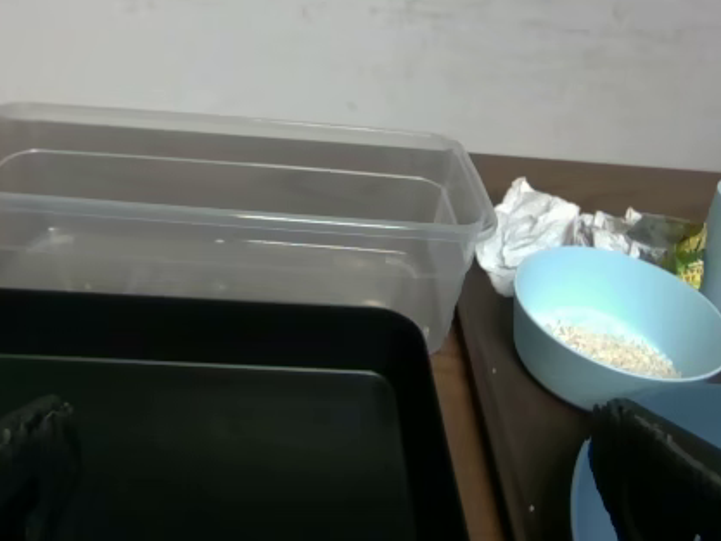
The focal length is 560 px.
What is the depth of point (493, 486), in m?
0.270
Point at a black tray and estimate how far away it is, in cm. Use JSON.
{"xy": [258, 419], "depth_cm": 29.0}
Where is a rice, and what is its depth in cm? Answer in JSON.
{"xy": [625, 351], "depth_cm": 34.2}
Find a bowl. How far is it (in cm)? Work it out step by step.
Position in the image: (585, 287)
Edge pixels: (516, 342), (702, 296)
Size in the image = sqrt((702 - 516)^2 + (342 - 296)^2) = 192 px
True size ≈ 11.9 cm
Depth = focal length * true size / size in the image = 560 * 11.9 / 192 = 34.7 cm
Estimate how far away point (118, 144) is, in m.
0.393
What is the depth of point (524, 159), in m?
0.620
